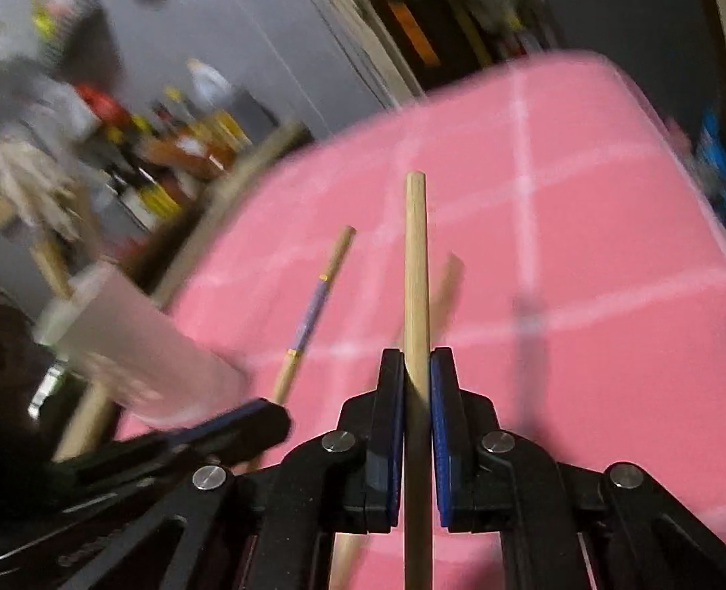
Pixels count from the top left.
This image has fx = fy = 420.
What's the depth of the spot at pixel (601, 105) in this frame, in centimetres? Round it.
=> ~24 centimetres.
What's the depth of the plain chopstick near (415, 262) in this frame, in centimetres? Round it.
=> ~14 centimetres.
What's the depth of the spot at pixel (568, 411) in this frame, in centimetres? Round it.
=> ~14 centimetres.
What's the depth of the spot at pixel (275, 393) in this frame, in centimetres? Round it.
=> ~25 centimetres.
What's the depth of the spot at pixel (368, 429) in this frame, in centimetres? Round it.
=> ~9 centimetres.
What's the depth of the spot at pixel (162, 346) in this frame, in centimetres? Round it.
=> ~25 centimetres.
